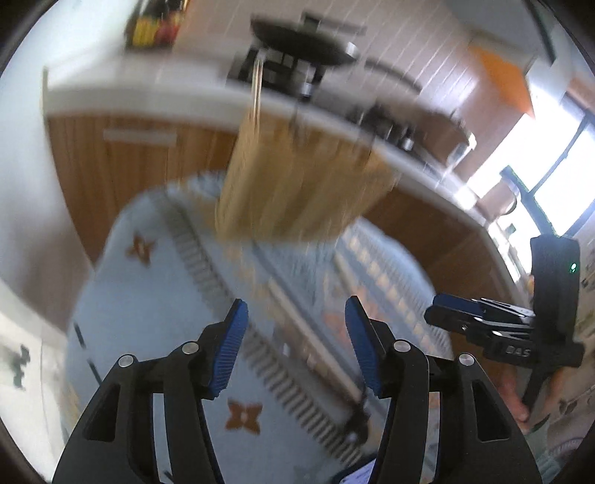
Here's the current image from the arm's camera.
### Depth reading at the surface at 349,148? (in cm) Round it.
27 centimetres

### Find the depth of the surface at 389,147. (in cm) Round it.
49 centimetres

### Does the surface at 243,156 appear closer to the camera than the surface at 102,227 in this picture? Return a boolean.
true

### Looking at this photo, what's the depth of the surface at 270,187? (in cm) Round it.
21 centimetres

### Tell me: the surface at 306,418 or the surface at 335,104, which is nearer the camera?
the surface at 306,418

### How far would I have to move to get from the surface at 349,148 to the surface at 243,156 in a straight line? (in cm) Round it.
15 centimetres

